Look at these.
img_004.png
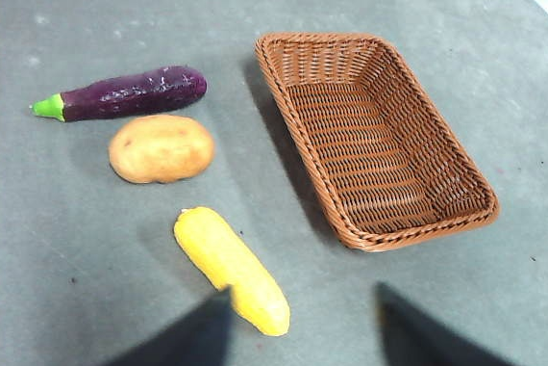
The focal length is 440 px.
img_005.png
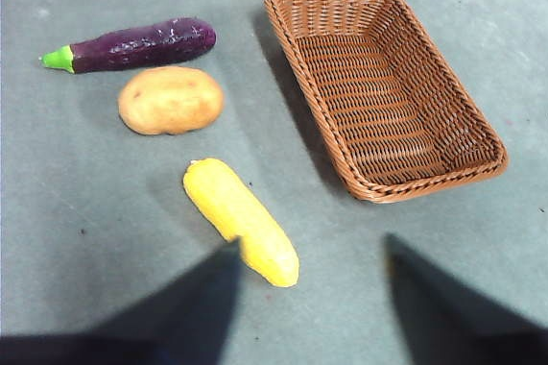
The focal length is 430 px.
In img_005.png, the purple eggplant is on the left.
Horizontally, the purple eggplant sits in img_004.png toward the left.
